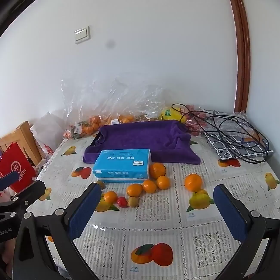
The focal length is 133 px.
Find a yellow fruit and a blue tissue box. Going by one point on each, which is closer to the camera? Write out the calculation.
Yellow fruit: pixel (172, 114), depth ≈ 58.3 cm
Blue tissue box: pixel (123, 165), depth ≈ 33.0 cm
Compare the depths: 33.0 < 58.3
Closer to the camera: blue tissue box
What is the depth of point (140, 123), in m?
0.568
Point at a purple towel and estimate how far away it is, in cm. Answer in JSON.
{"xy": [142, 140], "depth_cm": 51.2}
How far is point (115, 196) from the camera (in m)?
0.301
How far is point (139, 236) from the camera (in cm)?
23.1
